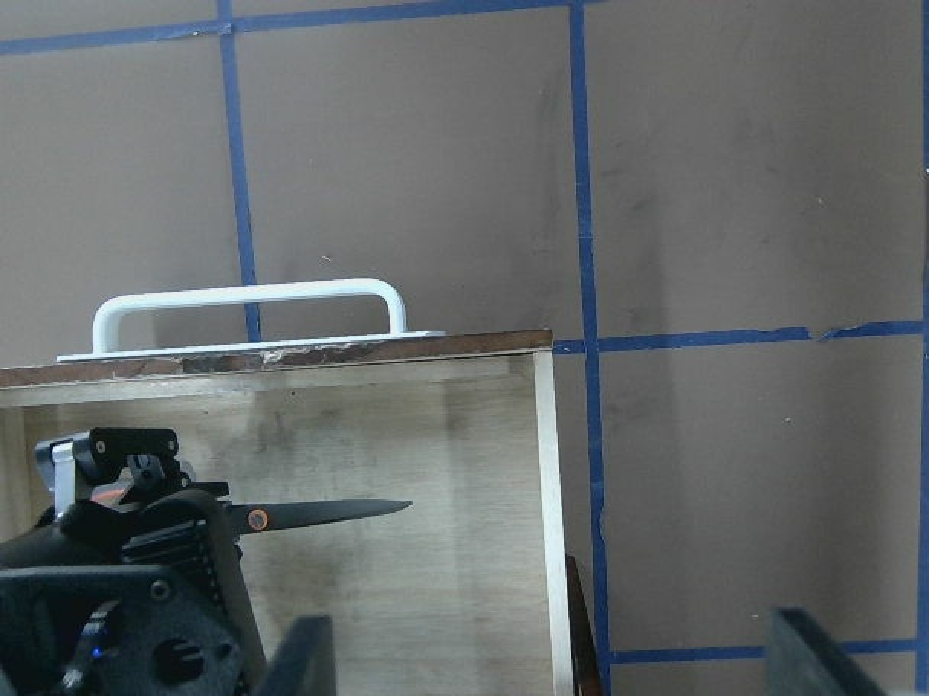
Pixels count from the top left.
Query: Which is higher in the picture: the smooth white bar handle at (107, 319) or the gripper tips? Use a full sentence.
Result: The smooth white bar handle at (107, 319) is higher in the picture.
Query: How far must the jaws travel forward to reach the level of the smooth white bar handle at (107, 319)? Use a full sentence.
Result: Measured along the approach axis, the fingertips are short of the smooth white bar handle at (107, 319) by 22.9 centimetres.
